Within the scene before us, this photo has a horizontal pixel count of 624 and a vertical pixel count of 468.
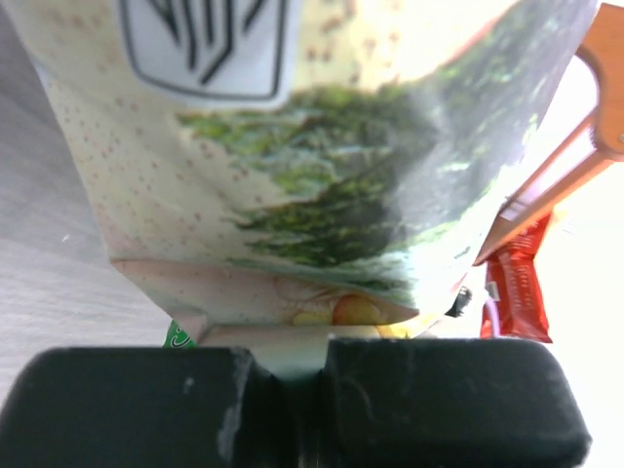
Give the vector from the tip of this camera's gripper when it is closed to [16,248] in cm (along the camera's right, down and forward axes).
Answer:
(-16.9, -1.1, 7.1)

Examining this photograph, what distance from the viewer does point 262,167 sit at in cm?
6.2

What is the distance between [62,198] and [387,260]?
9.15 inches

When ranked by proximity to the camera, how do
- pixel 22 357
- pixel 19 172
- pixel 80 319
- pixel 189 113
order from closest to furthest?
pixel 189 113 → pixel 19 172 → pixel 22 357 → pixel 80 319

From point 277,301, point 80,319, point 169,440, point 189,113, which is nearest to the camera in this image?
point 169,440

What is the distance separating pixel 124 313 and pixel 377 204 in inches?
13.05

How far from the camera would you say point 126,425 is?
0.097 feet

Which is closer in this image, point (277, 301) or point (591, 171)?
point (277, 301)

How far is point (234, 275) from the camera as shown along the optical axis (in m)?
0.085

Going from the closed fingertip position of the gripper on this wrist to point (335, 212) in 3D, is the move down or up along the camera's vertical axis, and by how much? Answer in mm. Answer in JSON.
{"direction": "up", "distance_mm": 22}

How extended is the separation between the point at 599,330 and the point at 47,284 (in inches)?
37.74

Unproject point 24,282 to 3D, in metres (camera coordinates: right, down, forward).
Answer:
(-0.179, 0.029, 0.235)

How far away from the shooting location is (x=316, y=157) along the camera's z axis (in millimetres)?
60

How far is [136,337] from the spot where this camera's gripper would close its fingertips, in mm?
289

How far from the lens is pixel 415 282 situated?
82 millimetres

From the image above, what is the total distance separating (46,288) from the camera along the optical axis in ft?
0.825

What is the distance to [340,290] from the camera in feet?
0.277

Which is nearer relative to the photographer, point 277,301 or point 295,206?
point 295,206

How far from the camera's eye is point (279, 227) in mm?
71

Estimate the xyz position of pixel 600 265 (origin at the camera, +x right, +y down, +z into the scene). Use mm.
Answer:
(612, 63, 807)

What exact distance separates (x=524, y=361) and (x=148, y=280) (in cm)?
8.0

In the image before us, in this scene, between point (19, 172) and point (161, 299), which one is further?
point (19, 172)

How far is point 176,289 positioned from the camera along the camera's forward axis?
9.0 centimetres

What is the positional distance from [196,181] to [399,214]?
0.118 feet

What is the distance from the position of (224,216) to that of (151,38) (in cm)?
3.1

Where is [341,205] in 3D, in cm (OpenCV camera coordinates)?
(0.5, -0.5, 6.6)

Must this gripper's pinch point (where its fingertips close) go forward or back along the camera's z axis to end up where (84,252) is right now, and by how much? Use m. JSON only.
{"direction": "forward", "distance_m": 0.117}
